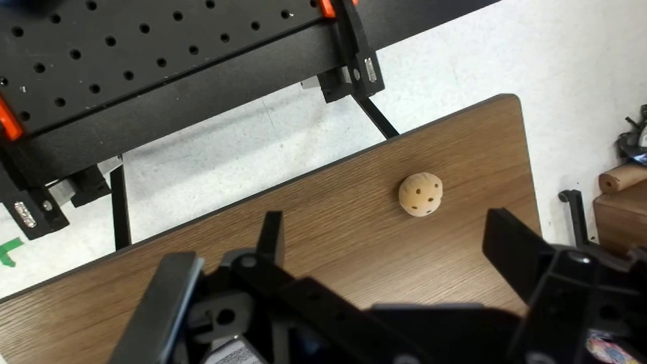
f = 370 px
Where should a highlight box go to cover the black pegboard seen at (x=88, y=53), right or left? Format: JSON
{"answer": "left"}

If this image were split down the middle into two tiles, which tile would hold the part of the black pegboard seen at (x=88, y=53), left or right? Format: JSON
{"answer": "left"}

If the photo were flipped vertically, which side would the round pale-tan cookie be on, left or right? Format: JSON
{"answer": "right"}

